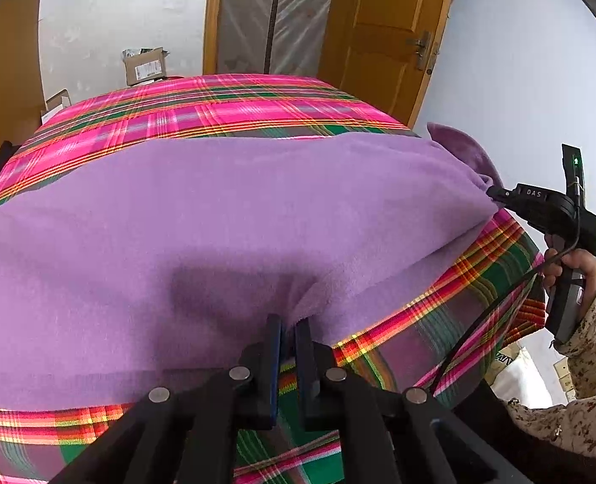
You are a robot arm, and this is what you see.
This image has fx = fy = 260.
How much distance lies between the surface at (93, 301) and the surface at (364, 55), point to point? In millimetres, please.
The distance is about 1510 mm.

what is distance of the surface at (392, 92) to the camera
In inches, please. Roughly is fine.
39 in or so.

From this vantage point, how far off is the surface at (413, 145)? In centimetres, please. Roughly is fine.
About 28 cm.

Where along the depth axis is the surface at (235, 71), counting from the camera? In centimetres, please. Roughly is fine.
It's about 141 cm away.

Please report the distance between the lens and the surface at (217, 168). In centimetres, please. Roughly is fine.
The depth is 20 cm.

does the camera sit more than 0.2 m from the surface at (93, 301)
No.

